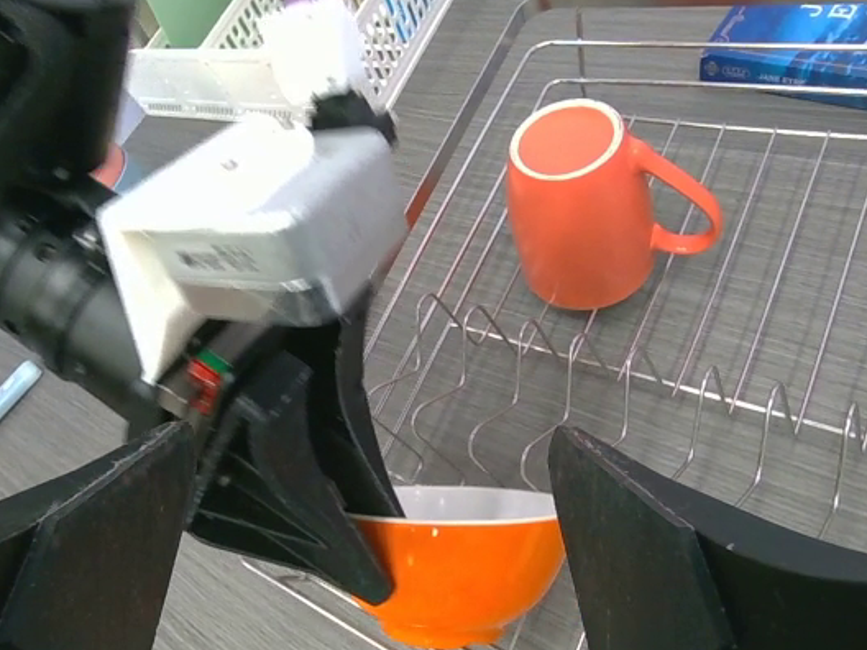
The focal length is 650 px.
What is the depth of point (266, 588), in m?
0.422
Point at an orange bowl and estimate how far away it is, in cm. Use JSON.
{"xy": [473, 555], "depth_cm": 23.2}
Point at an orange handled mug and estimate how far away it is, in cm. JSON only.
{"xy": [587, 235], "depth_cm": 34.1}
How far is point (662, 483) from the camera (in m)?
0.105
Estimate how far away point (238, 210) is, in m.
0.117
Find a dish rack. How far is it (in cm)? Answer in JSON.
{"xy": [744, 375], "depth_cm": 36.8}
